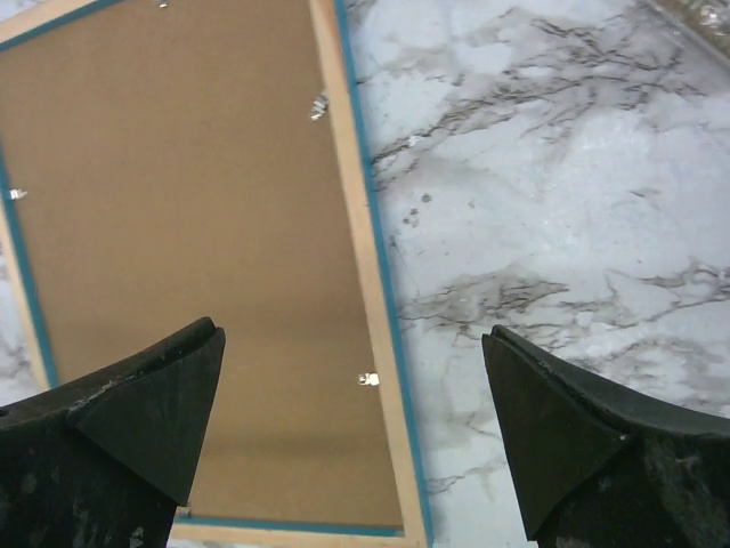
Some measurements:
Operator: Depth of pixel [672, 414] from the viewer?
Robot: 7.3 cm.
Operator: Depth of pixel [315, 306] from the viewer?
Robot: 30.9 cm.
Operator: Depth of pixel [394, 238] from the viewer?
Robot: 29.6 cm.
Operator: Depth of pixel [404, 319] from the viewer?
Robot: 30.2 cm.
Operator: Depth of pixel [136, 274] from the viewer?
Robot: 35.2 cm.
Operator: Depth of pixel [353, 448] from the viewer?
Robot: 31.7 cm.
